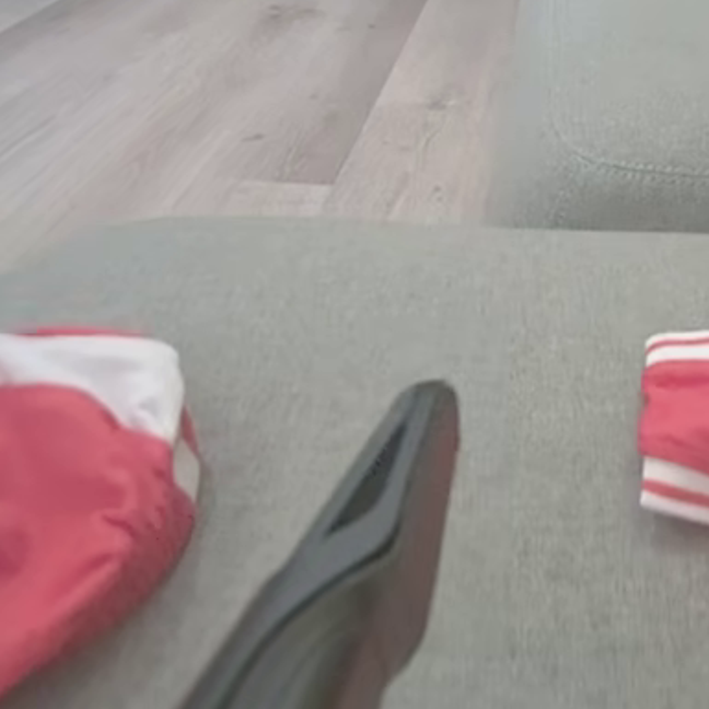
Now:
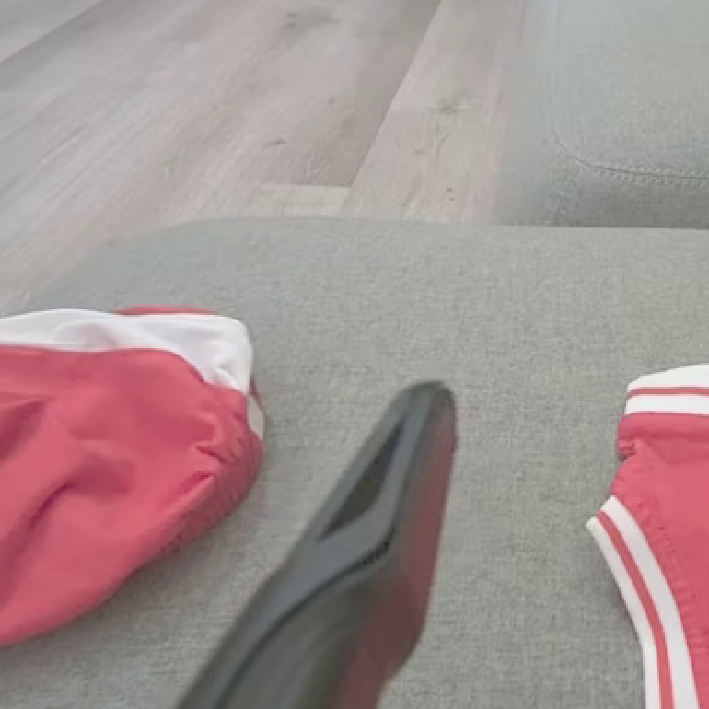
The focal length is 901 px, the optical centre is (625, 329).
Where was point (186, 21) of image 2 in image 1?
[164, 11]
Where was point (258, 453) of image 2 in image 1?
[188, 518]
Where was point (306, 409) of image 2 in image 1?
[255, 455]
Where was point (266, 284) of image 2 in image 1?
[217, 296]
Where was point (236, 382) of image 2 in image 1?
[160, 426]
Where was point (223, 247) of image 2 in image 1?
[171, 252]
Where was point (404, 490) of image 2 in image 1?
on the gripper
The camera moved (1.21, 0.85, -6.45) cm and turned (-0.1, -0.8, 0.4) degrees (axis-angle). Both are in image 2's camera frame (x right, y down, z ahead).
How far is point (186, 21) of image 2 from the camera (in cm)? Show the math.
In image 1: (164, 11)
Lens distortion: small
Corrected for the turn = (164, 11) rotated by (0.1, 0.8, -0.4) degrees = (177, 15)
Disparity in x = 177 - 186 = -9 px, too small to triangulate
Depth by eye ~ 189.5 cm
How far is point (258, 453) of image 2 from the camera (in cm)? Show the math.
In image 1: (188, 518)
Lens distortion: small
Corrected for the turn = (188, 518) rotated by (0.1, 0.8, -0.4) degrees = (205, 518)
Disparity in y = 518 - 453 = 65 px
Pixels from centre = 518 - 329 = 189 px
Depth = (focal length * move down - pixels from centre * move ahead) / disparity = (901 * 0.85 - 189 * (-6.45)) / 65 = (765.85 - (-1219.05)) / 65 = 1984.9 / 65 = 30.5 cm
